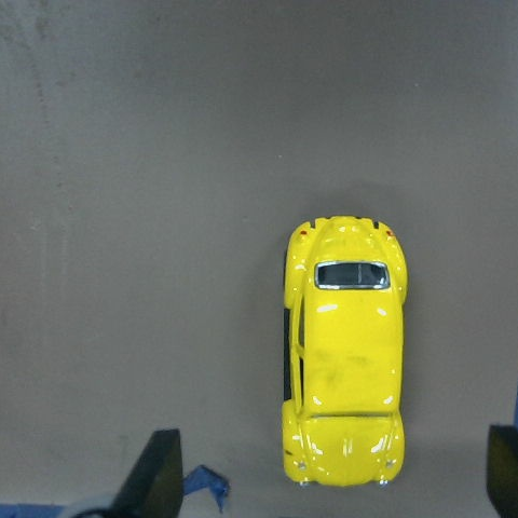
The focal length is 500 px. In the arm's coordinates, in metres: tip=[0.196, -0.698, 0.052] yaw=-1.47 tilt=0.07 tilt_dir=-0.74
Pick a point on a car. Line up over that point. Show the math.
Car: pixel (346, 267)
Spot straight below the gripper: (325, 419)
Offset right in the picture ≈ 0.009 m
Offset up in the picture ≈ 0.055 m
Picture right, in the arm's axes = (cos(yaw), sin(yaw)) = (cos(-1.47), sin(-1.47)) = (0.101, -0.995)
Picture up, in the arm's axes = (-sin(yaw), cos(yaw)) = (0.995, 0.101)
Move = offset right · picture right + offset up · picture up = 0.009 · (0.101, -0.995) + 0.055 · (0.995, 0.101) = (0.056, -0.003) m
New position = tip + move = (0.196, -0.698) + (0.056, -0.003) = (0.252, -0.701) m
Length of the move = √(0.056² + (-0.003)²) = 0.056 m
Lined up to begin with (within 0.02 m)? 0.056 ≥ 0.02, so no
